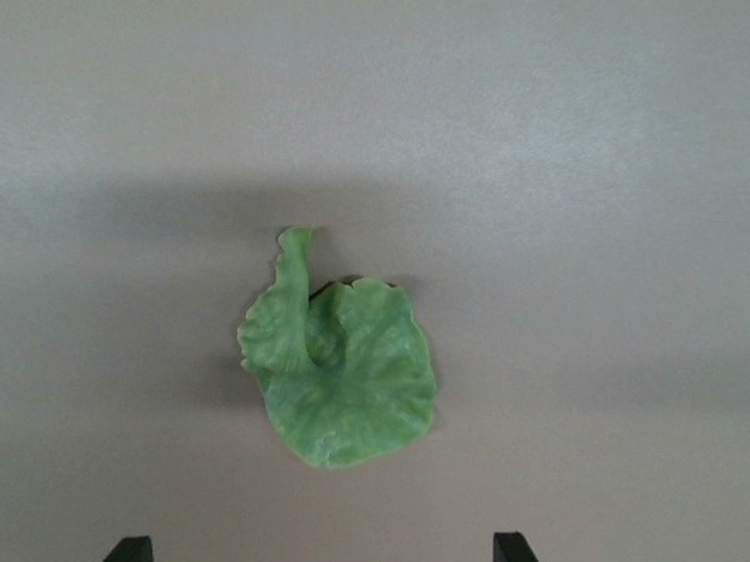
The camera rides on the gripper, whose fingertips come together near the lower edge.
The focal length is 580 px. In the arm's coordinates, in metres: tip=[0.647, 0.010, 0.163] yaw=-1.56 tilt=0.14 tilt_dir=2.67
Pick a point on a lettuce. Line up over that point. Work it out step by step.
Lettuce: at (342, 365)
Spot straight below the gripper: (358, 373)
Offset right in the picture ≈ -0.009 m
Offset up in the picture ≈ 0.005 m
Picture right, in the arm's axes = (cos(yaw), sin(yaw)) = (cos(-1.56), sin(-1.56)) = (0.011, -1.000)
Picture up, in the arm's axes = (-sin(yaw), cos(yaw)) = (1.000, 0.011)
Move = offset right × picture right + offset up × picture up = -0.009 × (0.011, -1.000) + 0.005 × (1.000, 0.011) = (0.005, 0.009) m
Goal = tip + move = (0.647, 0.010) + (0.005, 0.009) = (0.652, 0.019) m
Length of the move = √(0.005² + 0.009²) = 0.010 m
Lined up before the move (within 0.02 m)? 0.010 < 0.02, so yes
